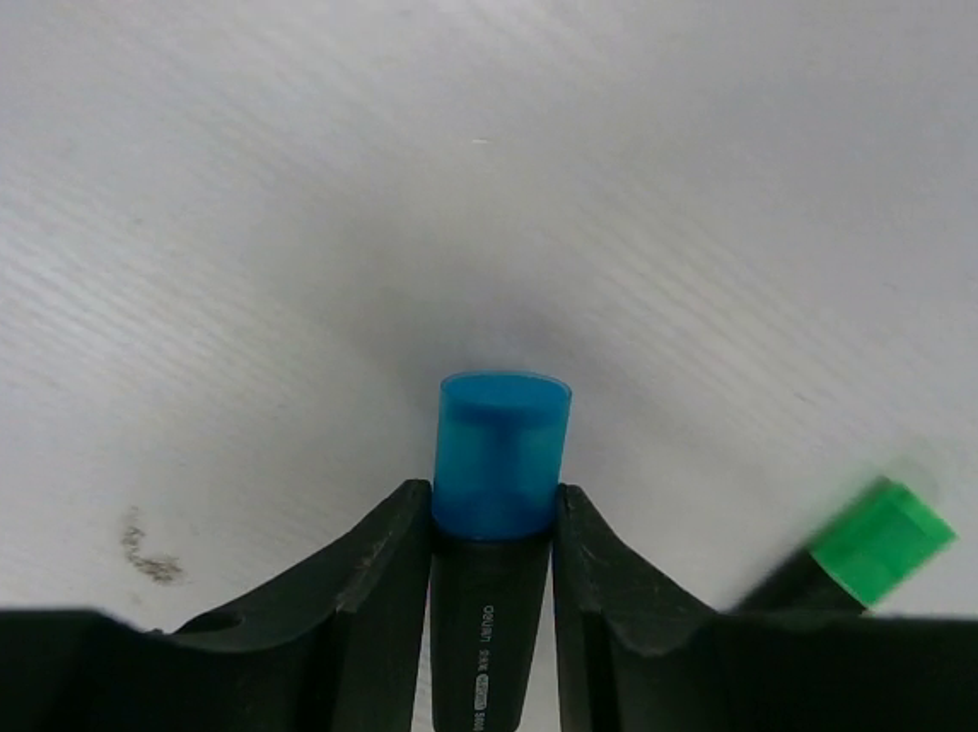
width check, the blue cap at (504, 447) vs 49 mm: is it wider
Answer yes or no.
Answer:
No.
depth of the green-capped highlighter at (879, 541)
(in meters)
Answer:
Roughly 0.183 m.
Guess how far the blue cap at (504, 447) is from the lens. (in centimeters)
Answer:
Roughly 12.6 cm.
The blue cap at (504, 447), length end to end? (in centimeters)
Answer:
Roughly 3.5 cm.
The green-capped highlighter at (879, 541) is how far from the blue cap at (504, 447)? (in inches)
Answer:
Roughly 4.8 in.
